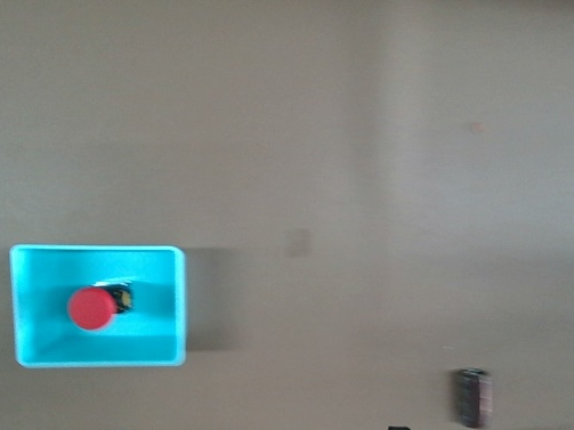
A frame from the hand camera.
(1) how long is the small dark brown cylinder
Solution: Approximately 6.6cm.
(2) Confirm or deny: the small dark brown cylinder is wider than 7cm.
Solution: No.
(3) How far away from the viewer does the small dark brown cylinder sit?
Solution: It's 48.7cm away.
